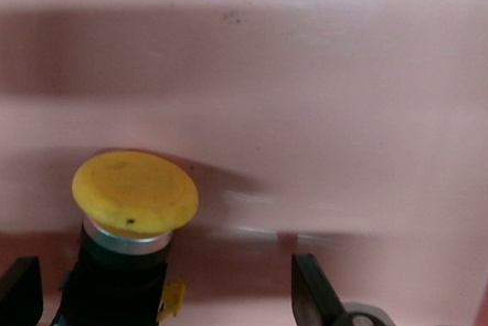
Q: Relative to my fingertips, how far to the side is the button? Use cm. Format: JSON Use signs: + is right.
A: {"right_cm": -0.8}
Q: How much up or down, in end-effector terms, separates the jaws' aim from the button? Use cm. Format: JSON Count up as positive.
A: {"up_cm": 3.8}
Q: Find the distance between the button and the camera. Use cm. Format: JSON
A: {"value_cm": 12.9}
